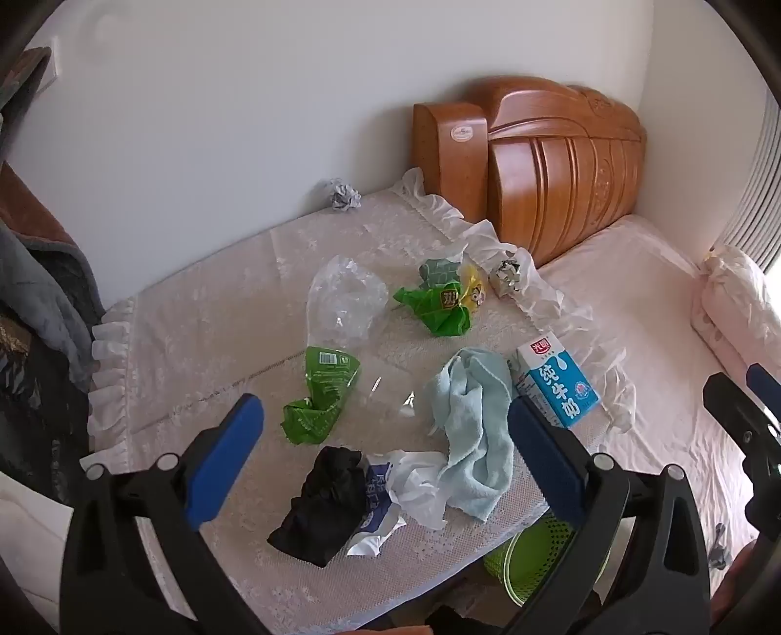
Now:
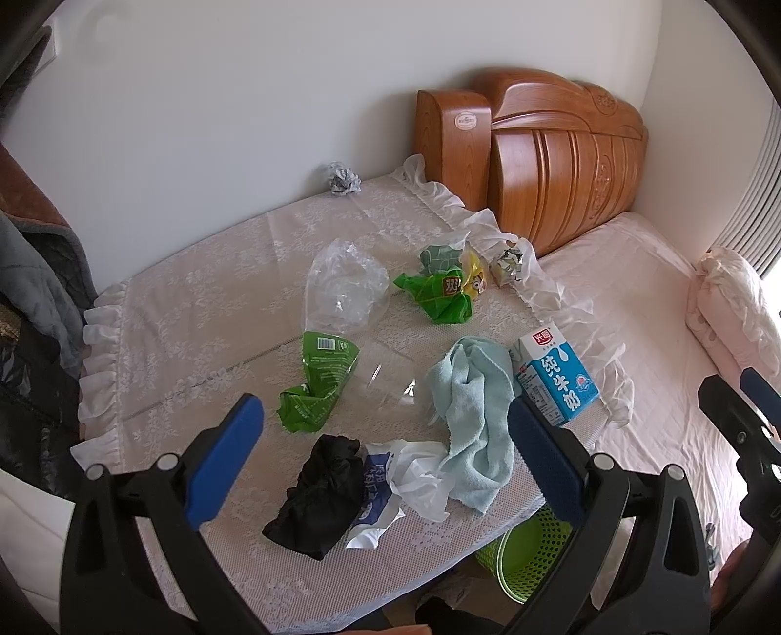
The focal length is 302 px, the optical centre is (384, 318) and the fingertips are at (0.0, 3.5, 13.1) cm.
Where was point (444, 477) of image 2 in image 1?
[442, 486]
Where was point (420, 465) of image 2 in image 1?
[419, 475]
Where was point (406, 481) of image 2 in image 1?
[406, 490]
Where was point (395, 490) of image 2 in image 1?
[395, 499]
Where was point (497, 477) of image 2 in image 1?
[496, 485]
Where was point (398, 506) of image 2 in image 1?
[398, 514]
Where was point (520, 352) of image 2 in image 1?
[518, 362]
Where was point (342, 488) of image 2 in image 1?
[344, 498]
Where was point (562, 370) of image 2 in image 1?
[561, 378]
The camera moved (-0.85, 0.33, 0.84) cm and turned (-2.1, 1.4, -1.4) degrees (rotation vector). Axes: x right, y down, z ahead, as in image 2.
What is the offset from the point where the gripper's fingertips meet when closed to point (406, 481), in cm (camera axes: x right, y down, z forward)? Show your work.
Match in image 1: (406, 490)
Lens distortion: large, but it has little effect on this depth
With the camera's turn undone = (406, 490) rotated by (2.1, -1.4, 1.4) degrees = (394, 476)
Disparity in x = 394 - 406 = -12 px
Pixels from centre = 394 - 384 = 10 px
Depth = (focal length · move right - pixels from centre · move ahead) / disparity = (302 · (-0.85) - 10 · 0.84) / (-12) = (-256.7 - 8.4) / (-12) = -265.1 / (-12) = 22.1 cm
Right of the camera ≈ 1.8 cm
Down from the camera ≈ 13.4 cm
From the fingertips = (right, down, depth) - fingertips = (1.8, 13.4, 22.1) - (0.0, 3.5, 13.1) = (1.8, 9.9, 9.0) cm
Would closing now pinch that exact spot? no
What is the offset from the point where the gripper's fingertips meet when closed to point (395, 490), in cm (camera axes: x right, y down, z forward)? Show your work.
Match in image 1: (395, 499)
Lens distortion: large, but it has little effect on this depth
With the camera's turn undone = (395, 499) rotated by (2.1, -1.4, 1.4) degrees = (383, 484)
Disparity in x = 383 - 395 = -12 px
Pixels from centre = 383 - 384 = -1 px
Depth = (focal length · move right - pixels from centre · move ahead) / disparity = (302 · (-0.85) - (-1) · 0.84) / (-12) = (-256.7 - (-0.84)) / (-12) = -255.86 / (-12) = 21.3 cm
Right of the camera ≈ 0.9 cm
Down from the camera ≈ 13.8 cm
From the fingertips = (right, down, depth) - fingertips = (0.9, 13.8, 21.3) - (0.0, 3.5, 13.1) = (0.9, 10.3, 8.2) cm
Would closing now pinch that exact spot? no
